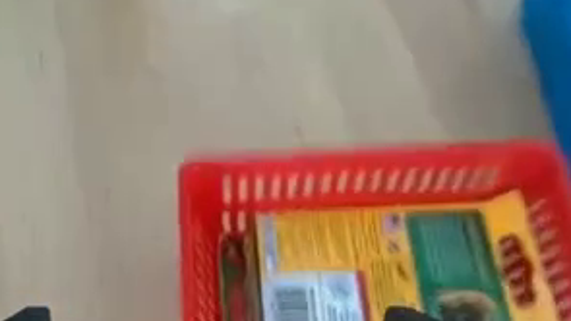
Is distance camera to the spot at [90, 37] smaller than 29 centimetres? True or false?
False.

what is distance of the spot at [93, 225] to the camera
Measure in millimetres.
The spot at [93, 225] sits about 299 millimetres away.

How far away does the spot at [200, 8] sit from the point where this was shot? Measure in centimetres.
The camera is 38.1 centimetres from the spot at [200, 8].

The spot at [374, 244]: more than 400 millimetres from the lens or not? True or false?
False.

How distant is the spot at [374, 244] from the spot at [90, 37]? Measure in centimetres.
roughly 20.5 centimetres

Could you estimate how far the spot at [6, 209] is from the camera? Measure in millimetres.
I'd estimate 299 millimetres.

